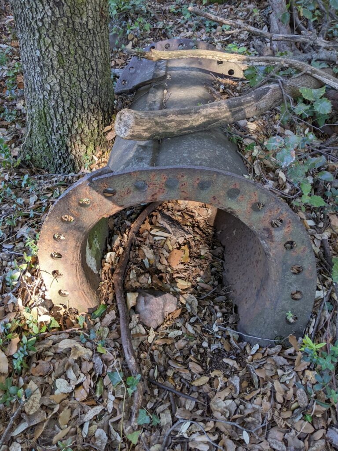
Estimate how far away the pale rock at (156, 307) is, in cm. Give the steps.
Opposite edges: (135, 307), (176, 307)
Actual size ≈ 30.5 cm
Size in pixels = 176 − 135 = 41 px
Focal length ≈ 340 px
Distance = focal length × actual size / size in pixels = 340 × 30.5 / 41 = 252.9 cm
